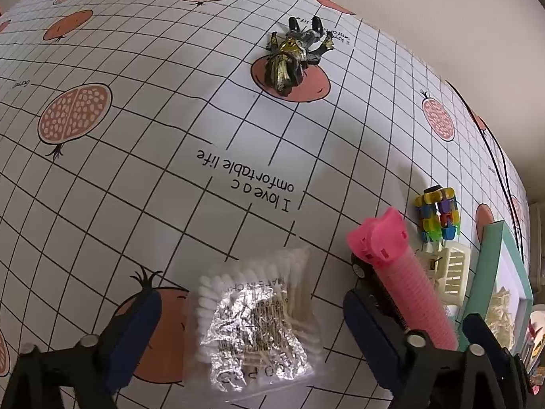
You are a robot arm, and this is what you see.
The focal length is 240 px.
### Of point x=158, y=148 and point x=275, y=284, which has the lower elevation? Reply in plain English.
The one that's lower is point x=158, y=148.

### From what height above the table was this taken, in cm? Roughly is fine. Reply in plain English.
The camera is 14 centimetres above the table.

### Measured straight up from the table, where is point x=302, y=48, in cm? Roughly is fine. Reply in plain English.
Point x=302, y=48 is 3 centimetres above the table.

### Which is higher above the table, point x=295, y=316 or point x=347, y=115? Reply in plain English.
Of point x=295, y=316 and point x=347, y=115, point x=295, y=316 is higher.

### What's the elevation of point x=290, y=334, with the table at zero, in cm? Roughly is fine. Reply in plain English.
Relative to the table, the height of point x=290, y=334 is 3 centimetres.

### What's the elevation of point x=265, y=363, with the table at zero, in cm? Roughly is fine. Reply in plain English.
Point x=265, y=363 is 3 centimetres above the table.

